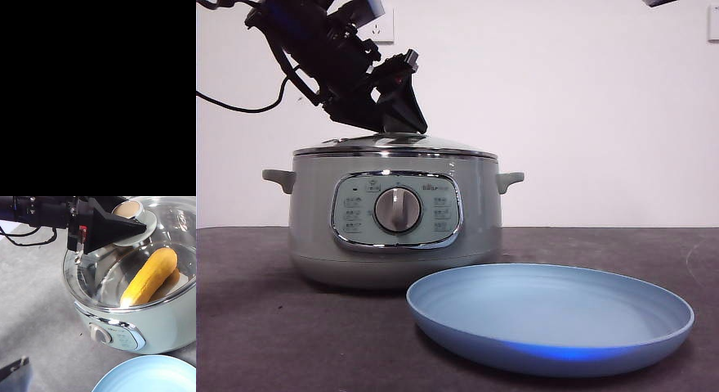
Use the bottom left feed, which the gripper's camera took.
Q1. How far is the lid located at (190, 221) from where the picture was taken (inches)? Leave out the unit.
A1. 16.4

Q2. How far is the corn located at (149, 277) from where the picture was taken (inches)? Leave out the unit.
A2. 16.4

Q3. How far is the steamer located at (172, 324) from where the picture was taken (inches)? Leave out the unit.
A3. 13.5

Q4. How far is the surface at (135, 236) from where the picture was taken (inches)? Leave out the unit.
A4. 14.1

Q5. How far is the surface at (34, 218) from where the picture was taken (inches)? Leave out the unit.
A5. 13.3

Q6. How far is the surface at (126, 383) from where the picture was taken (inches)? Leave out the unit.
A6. 16.0

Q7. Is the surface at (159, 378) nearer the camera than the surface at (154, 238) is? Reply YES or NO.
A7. YES

